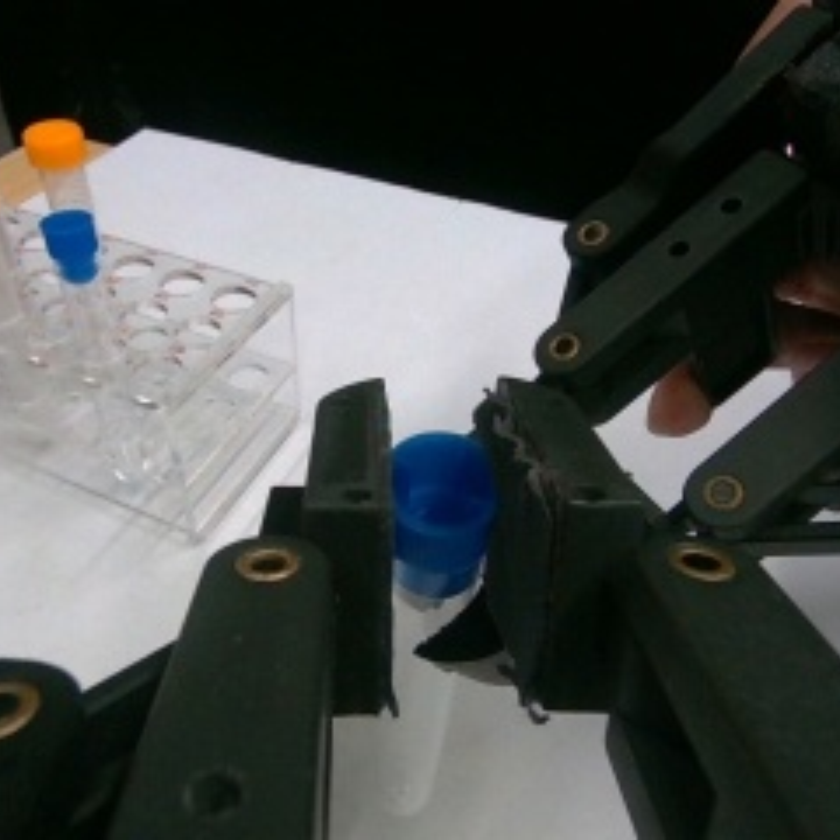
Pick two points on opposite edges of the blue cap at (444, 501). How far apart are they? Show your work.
Actual span ≈ 2.2 cm
Endpoints: (444, 432), (444, 596)
Span in the image = 596 - 432 = 164 px
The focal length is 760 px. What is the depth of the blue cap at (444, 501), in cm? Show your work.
Depth = focal length * actual span / span in the image = 760 * 2.2 / 164 = 10.2 cm
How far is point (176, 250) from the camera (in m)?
0.449
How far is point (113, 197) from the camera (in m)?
0.494
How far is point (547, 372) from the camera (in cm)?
13.1
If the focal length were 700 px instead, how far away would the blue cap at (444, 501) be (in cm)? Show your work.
Depth = focal length * actual span / span in the image = 700 * 2.2 / 164 = 9.4 cm
